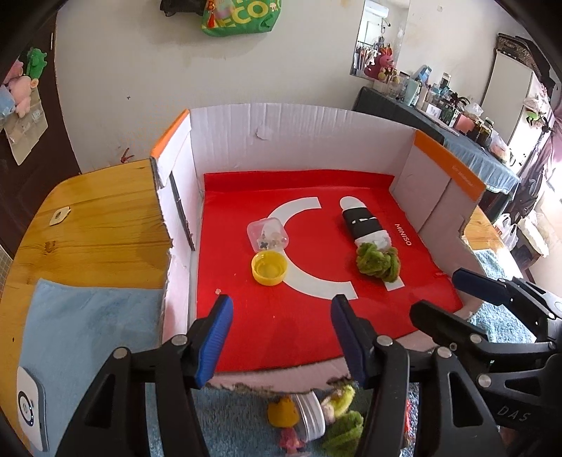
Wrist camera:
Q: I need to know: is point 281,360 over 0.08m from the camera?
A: Yes
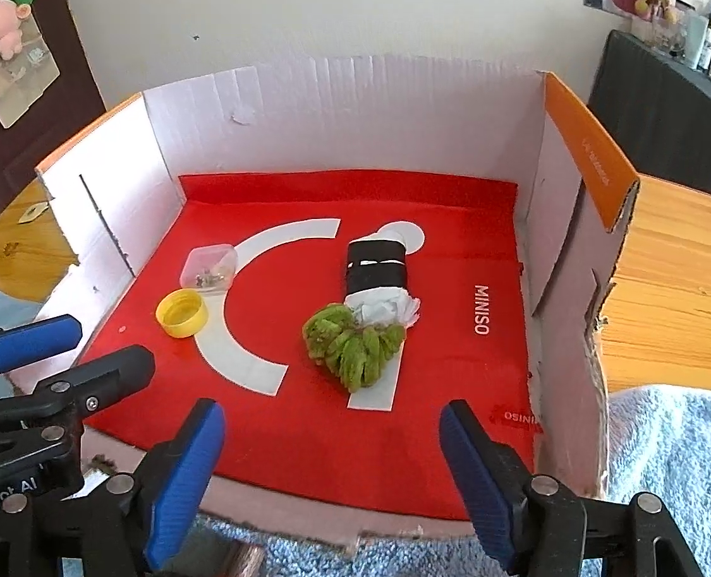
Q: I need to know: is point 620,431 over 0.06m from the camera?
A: Yes
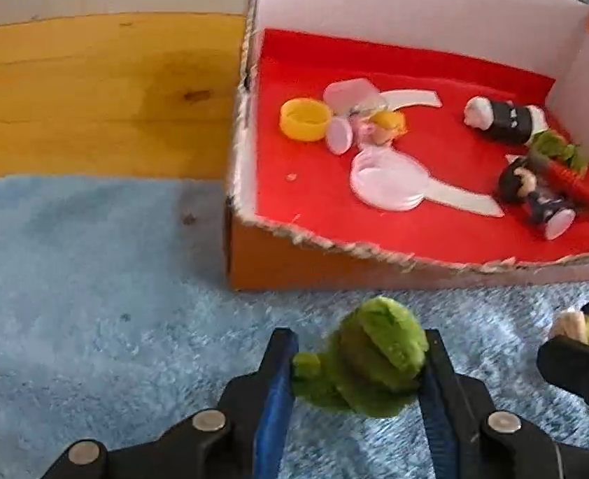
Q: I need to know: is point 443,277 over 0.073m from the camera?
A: Yes
